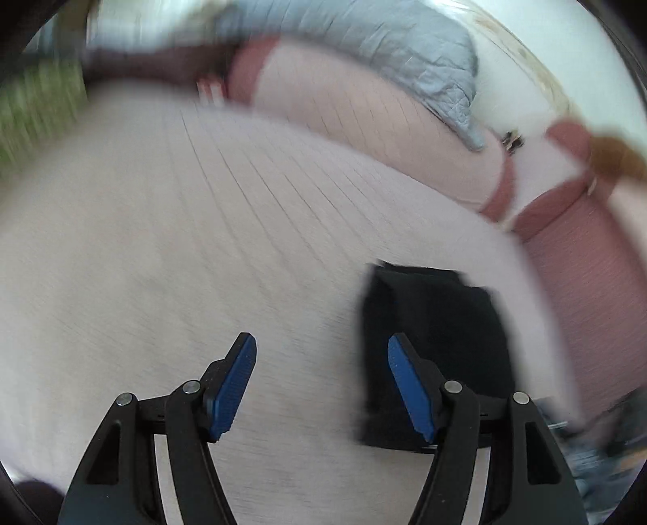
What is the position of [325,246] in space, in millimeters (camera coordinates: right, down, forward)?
(4, -26, 266)

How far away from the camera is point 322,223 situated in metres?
0.288

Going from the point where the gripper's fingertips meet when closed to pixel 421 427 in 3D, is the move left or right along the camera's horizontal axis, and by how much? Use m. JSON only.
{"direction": "right", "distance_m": 0.032}

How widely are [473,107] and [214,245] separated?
902mm

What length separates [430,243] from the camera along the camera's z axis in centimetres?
35.4

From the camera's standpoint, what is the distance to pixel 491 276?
0.376m

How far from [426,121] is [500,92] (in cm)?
47.6

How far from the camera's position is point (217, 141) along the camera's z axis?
1.075ft

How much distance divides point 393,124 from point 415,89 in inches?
4.06

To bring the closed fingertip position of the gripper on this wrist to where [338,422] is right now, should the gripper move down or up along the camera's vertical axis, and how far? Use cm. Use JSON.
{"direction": "down", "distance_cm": 7.7}

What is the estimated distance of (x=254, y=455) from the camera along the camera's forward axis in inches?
4.87

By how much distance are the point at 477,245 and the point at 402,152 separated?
26.3cm

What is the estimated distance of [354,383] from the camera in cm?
18.4

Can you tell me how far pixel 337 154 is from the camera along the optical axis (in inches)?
17.18

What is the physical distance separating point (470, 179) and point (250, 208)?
54.1 cm

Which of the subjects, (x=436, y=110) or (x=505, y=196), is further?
(x=505, y=196)

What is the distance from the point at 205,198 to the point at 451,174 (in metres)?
0.543

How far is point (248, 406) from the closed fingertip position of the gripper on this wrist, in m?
0.076

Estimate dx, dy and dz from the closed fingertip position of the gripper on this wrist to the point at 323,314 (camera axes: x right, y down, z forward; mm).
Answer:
(2, 3, 84)

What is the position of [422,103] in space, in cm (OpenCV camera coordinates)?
(22.3, -37.0, 42.6)

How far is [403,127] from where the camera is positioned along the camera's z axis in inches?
18.27

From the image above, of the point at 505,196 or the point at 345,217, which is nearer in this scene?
the point at 345,217

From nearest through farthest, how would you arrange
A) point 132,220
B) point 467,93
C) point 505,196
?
point 132,220, point 467,93, point 505,196

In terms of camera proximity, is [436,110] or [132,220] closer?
[132,220]

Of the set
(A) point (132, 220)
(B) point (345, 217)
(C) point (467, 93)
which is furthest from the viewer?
(C) point (467, 93)

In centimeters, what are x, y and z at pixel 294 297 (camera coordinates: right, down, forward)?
(-2.3, 2.3, 21.5)

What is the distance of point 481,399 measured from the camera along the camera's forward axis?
0.066 m
